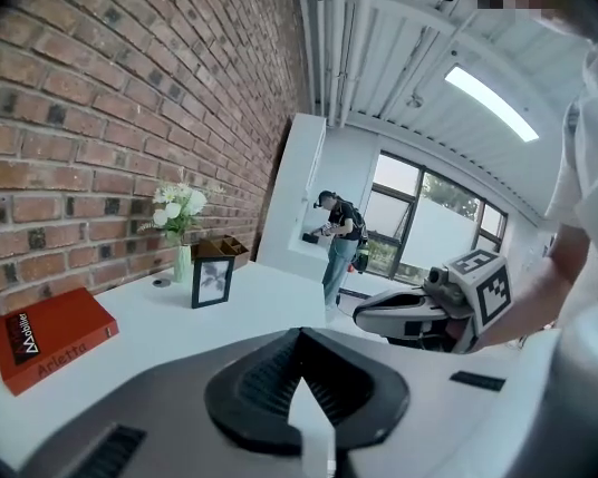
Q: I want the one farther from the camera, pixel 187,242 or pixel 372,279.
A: Pixel 372,279.
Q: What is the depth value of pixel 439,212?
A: 2.60 meters.
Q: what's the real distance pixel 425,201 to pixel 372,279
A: 1.73 meters.
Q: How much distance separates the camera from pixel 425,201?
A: 2.61 meters.
